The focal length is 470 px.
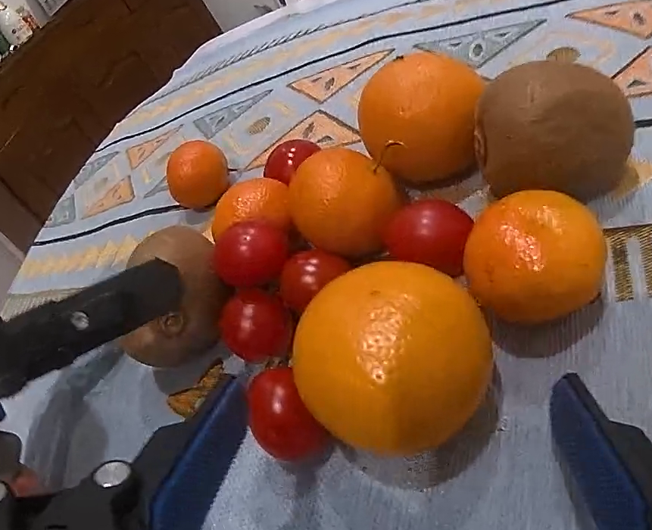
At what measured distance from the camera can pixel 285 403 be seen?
0.461 feet

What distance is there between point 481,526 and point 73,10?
1.600 m

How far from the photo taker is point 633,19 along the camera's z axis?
0.197 meters

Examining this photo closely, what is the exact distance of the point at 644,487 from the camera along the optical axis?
60 millimetres

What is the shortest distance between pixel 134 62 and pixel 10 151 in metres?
0.552

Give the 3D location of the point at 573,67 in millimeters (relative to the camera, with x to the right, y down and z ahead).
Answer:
(82, -68, 133)

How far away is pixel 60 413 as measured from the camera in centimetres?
23.7

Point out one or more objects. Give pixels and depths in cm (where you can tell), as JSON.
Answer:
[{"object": "kiwi", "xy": [185, 274]}, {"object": "mandarin", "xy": [534, 255], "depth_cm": 12.0}, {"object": "large orange", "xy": [394, 357], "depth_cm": 10.9}]

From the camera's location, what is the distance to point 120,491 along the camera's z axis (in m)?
0.071

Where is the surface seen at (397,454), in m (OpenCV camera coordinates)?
(0.017, 0.050, 0.114)

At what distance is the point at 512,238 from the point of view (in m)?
0.125

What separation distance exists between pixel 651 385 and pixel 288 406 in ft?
0.359

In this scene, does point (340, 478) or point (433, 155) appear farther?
point (433, 155)

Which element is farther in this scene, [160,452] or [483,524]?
[483,524]

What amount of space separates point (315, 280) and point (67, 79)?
139.0 cm

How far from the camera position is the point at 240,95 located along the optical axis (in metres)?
0.364

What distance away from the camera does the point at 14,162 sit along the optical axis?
1042 millimetres
